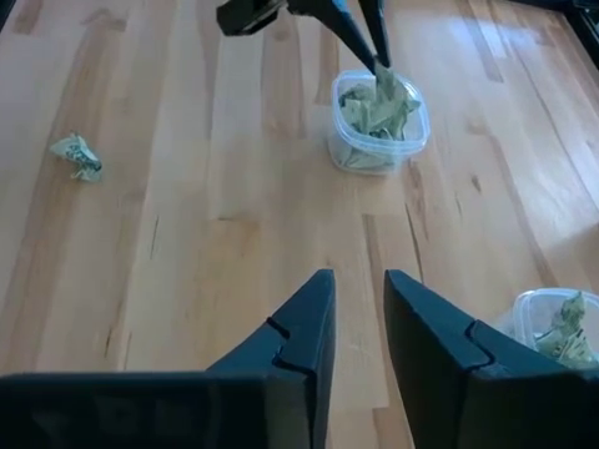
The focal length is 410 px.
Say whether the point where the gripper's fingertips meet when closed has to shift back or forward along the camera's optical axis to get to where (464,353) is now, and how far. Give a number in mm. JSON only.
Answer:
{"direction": "back", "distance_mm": 45}

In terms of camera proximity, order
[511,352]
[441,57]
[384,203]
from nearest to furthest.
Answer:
[511,352], [384,203], [441,57]

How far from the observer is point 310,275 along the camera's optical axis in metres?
0.316

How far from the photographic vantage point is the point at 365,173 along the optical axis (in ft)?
1.233

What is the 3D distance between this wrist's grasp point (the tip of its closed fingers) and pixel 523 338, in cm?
21.5

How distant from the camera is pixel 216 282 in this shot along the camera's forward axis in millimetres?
299

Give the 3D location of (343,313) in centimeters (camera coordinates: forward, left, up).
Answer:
(30.5, -3.4, -6.7)

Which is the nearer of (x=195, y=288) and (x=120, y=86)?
(x=195, y=288)

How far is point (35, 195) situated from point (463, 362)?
0.330 m

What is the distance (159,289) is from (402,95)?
255mm

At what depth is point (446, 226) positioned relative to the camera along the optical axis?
1.194ft

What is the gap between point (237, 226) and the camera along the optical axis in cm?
32.5

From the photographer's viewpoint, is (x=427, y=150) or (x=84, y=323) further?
(x=427, y=150)

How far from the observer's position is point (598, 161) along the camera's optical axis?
0.454 m

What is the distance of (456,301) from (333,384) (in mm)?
126

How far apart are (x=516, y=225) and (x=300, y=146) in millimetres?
223

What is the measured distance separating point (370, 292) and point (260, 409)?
290 millimetres

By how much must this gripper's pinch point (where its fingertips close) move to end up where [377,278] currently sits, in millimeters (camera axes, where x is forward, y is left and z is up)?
(216, -44, -26)

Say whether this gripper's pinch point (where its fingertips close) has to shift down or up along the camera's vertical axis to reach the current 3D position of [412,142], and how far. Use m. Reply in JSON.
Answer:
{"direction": "up", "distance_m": 0.085}

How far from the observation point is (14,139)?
1.072 ft

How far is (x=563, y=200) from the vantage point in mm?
410

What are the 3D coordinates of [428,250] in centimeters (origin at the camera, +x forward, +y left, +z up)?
(34.7, -11.3, -2.2)

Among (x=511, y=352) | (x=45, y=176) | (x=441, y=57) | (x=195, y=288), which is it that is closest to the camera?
(x=511, y=352)

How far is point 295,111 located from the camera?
15.73 inches

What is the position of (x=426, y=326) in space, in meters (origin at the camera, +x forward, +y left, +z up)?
(0.075, -0.024, -0.019)

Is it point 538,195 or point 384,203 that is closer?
point 384,203

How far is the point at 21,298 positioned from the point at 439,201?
1.098ft
